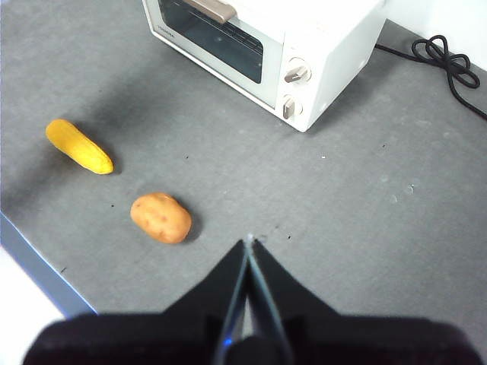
Picture this frame reflected across its horizontal center line. On which side of the potato, right or left, does the yellow corn cob land?
left

To get the yellow corn cob out of the picture by the longest sideways route, do I slide it right or left?
right

If you read the image row by row starting at the bottom edge, which of the potato or the yellow corn cob comes up first?
the potato

